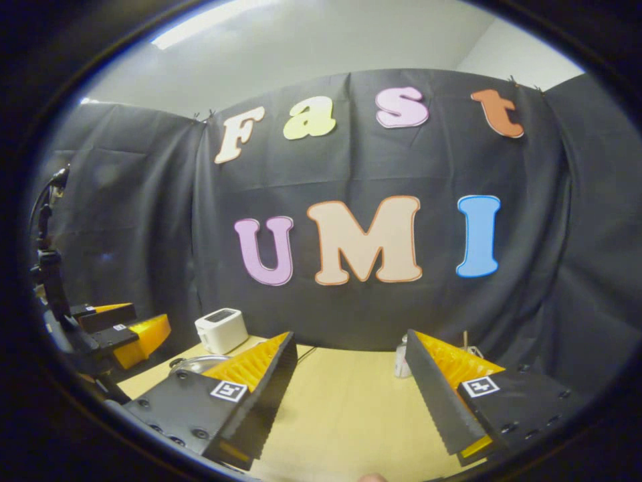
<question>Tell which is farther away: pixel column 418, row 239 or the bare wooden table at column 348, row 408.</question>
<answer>pixel column 418, row 239</answer>
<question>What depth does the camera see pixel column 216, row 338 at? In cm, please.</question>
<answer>70.4 cm</answer>
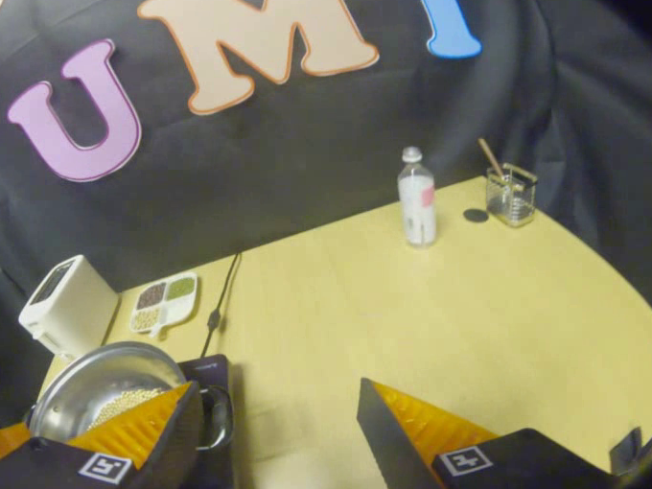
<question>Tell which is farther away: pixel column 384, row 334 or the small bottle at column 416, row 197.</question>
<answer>the small bottle at column 416, row 197</answer>
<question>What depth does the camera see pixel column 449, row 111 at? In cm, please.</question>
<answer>57.7 cm</answer>
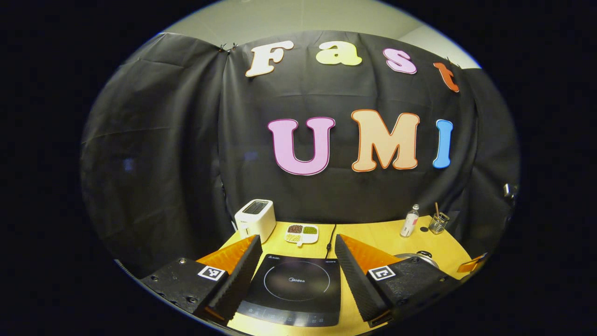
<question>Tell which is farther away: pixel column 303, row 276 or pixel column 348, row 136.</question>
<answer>pixel column 348, row 136</answer>
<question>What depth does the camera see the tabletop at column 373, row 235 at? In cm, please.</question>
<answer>56.7 cm</answer>
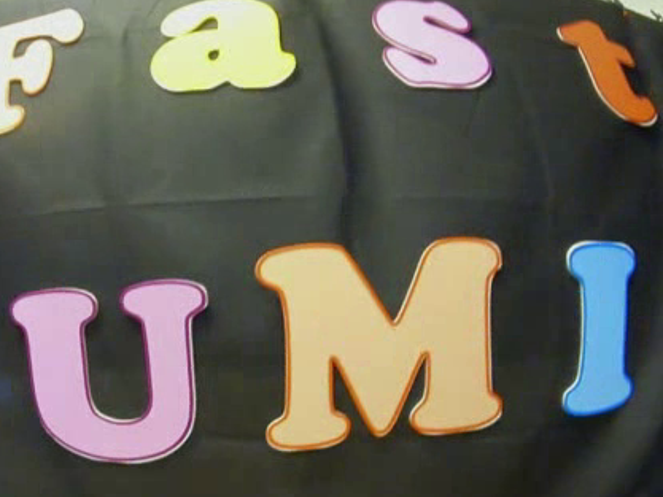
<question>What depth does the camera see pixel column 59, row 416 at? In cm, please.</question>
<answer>62.2 cm</answer>
